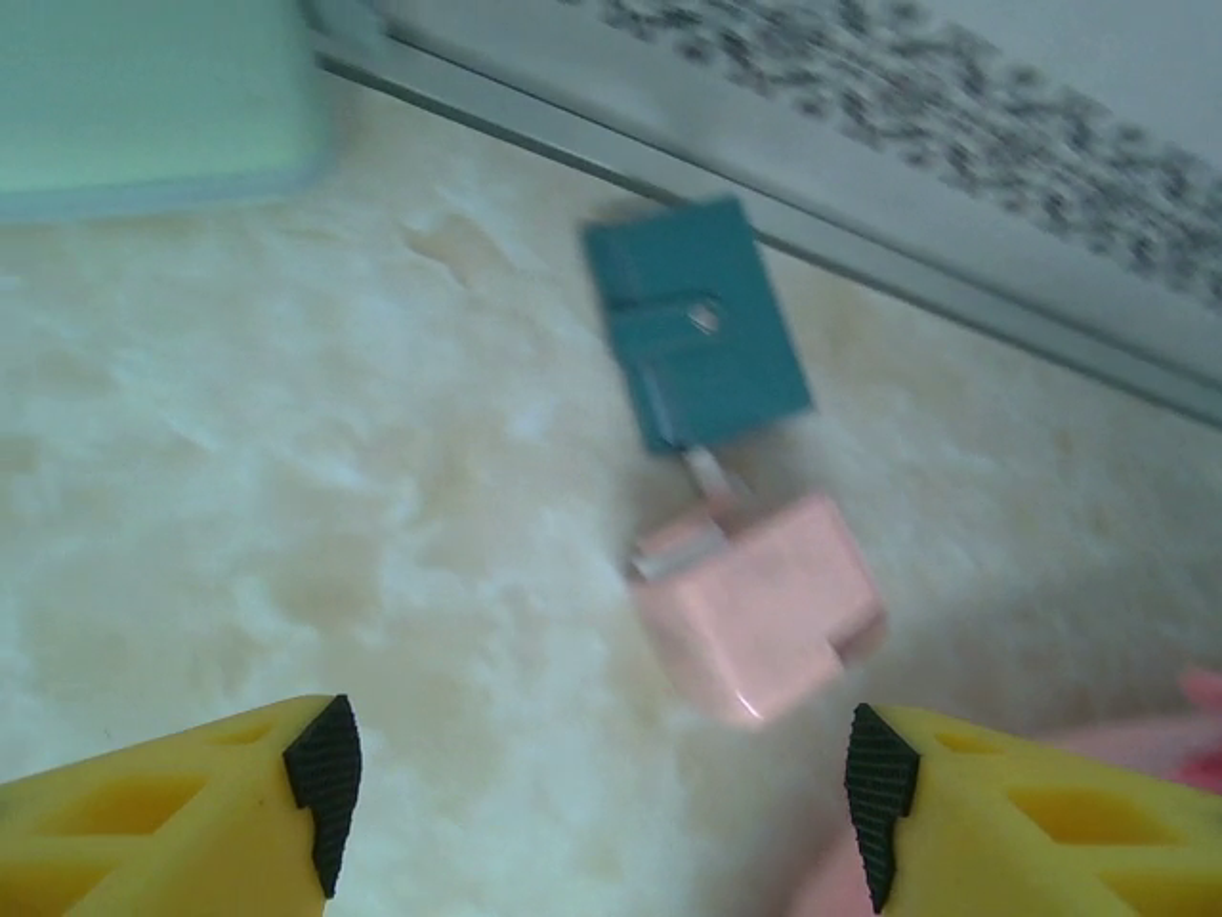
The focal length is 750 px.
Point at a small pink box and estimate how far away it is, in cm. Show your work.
Position in the image: (757, 606)
Opposite edges: (656, 649), (857, 556)
Size in pixels = sqrt((857 - 656)^2 + (649 - 556)^2) = 221 px
True size ≈ 8.5 cm
Distance from the camera = focal length * true size / size in pixels = 750 * 8.5 / 221 = 28.8 cm
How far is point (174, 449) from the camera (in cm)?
26.4
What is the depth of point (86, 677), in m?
0.244
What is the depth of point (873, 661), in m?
0.346
